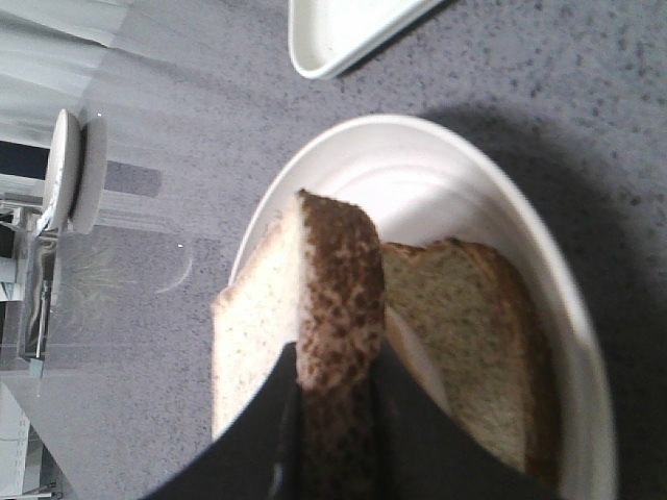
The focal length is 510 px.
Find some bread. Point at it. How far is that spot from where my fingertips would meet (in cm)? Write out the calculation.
Where the fingertips would meet: at (343, 378), depth ≈ 11.7 cm
Bread: at (462, 297), depth ≈ 13.9 cm
Forward = object depth − fingertip depth = 13.9 − 11.7 = 2.2 cm
Right of the fingertips ≈ 3.3 cm
Down from the fingertips ≈ -1.6 cm
Straight-line distance = √(forward² + right² + down²) = √(2.2² + 3.3² + (-1.6)²) = 4.3 cm
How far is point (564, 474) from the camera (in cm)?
11.8
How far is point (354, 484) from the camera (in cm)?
8.9
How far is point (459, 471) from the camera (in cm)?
6.5
